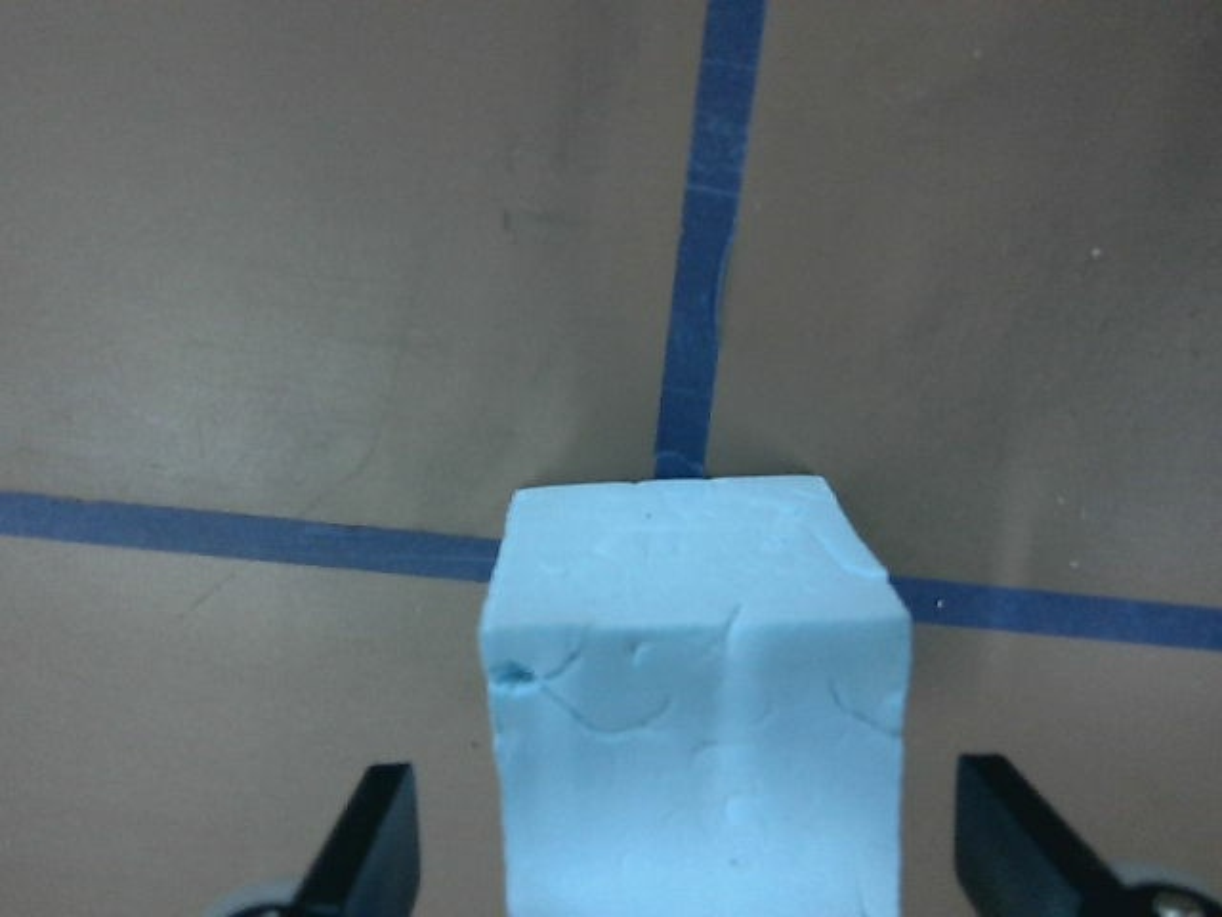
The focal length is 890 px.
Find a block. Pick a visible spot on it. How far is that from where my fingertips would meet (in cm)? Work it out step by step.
Where the fingertips would meet: at (680, 778), depth: about 16.0 cm
Block: at (697, 640), depth: about 12.0 cm
Forward = object depth - fingertip depth = 12.0 - 16.0 = -4.0 cm
Right of the fingertips: about -0.1 cm
Down from the fingertips: about -3.3 cm
Straight-line distance = sqrt(forward^2 + right^2 + down^2) = sqrt((-4.0)^2 + (-0.1)^2 + (-3.3)^2) = 5.2 cm
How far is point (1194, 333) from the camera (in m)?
0.17
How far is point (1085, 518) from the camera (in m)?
0.18
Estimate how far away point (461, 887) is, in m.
0.21
